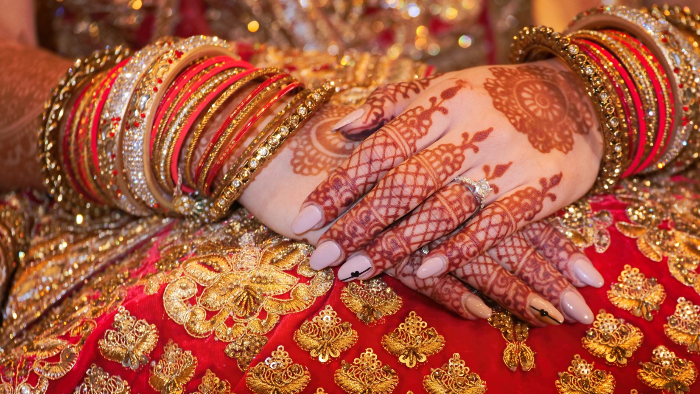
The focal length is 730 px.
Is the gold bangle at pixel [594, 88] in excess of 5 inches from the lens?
yes
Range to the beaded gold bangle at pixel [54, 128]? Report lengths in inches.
13
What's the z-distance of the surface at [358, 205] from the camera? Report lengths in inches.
11
